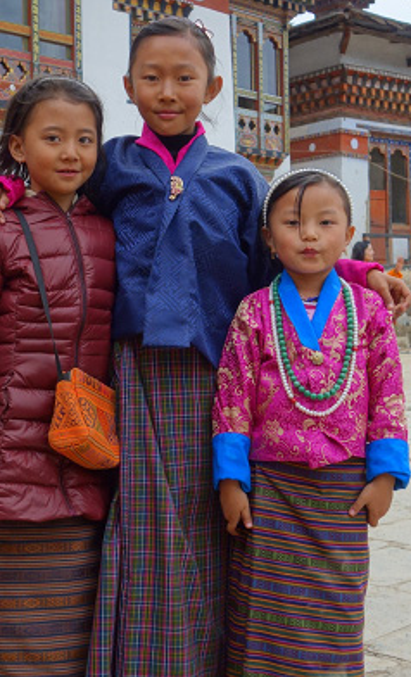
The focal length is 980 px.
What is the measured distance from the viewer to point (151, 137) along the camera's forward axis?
2127mm

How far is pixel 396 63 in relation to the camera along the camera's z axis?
19318 millimetres

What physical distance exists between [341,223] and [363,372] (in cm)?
31

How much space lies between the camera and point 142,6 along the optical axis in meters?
12.6

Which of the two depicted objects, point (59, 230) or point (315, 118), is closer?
point (59, 230)

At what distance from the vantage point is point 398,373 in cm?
200

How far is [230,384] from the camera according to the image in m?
1.98

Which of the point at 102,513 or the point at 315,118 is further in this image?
the point at 315,118

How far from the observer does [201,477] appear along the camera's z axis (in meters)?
2.01

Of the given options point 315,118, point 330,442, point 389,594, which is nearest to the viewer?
point 330,442

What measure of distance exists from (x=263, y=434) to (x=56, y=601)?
528mm

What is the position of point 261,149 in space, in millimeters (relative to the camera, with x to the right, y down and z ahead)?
(855, -2873, 14785)

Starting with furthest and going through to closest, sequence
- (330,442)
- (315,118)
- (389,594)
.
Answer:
(315,118), (389,594), (330,442)

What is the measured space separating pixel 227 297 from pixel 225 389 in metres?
0.23

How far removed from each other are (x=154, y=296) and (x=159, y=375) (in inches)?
6.7

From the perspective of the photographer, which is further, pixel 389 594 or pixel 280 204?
pixel 389 594

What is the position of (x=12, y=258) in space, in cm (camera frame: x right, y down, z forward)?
(-39, -16, 195)

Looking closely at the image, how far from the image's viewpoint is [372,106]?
61.9 feet

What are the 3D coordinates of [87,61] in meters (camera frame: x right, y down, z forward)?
(-1.49, -3.49, 12.12)

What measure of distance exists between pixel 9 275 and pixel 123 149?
408 mm

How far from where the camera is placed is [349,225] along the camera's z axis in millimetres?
2098

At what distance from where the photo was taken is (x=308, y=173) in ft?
6.61

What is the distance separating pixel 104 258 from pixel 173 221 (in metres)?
0.17
